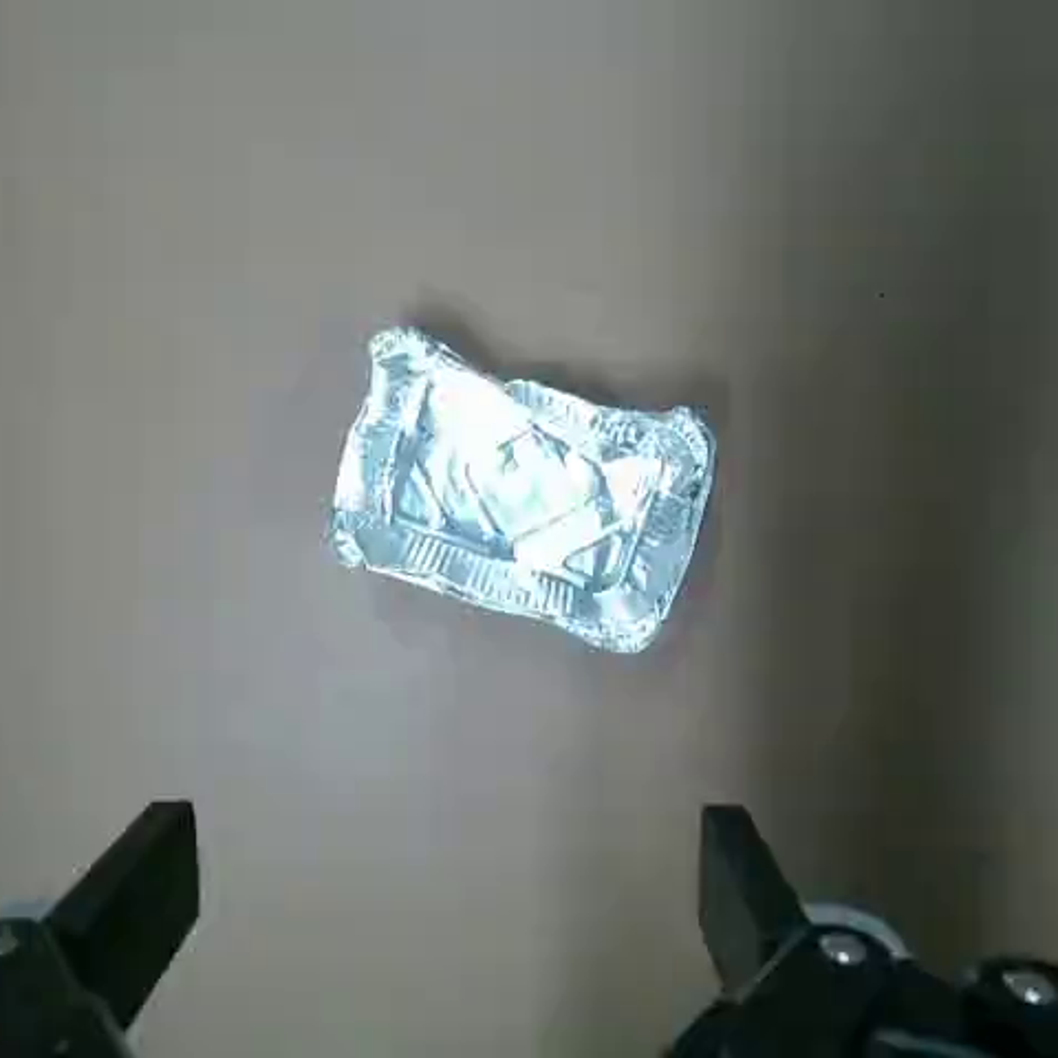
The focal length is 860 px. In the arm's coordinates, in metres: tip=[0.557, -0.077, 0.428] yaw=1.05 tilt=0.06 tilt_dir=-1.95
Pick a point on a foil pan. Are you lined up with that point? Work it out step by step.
Foil pan: pixel (523, 490)
Spot straight below the gripper: (532, 533)
Offset right in the picture ≈ -0.007 m
Offset up in the picture ≈ 0.028 m
Picture right, in the arm's axes = (cos(yaw), sin(yaw)) = (cos(1.05), sin(1.05)) = (0.498, 0.867)
Picture up, in the arm's axes = (-sin(yaw), cos(yaw)) = (-0.867, 0.498)
Move = offset right × picture right + offset up × picture up = -0.007 × (0.498, 0.867) + 0.028 × (-0.867, 0.498) = (-0.028, 0.008) m
Target = tip + move = (0.557, -0.077) + (-0.028, 0.008) = (0.529, -0.069) m
Length of the move = √((-0.028)² + 0.008²) = 0.029 m
Lined up (within 0.02 m)? 0.029 ≥ 0.02, so no
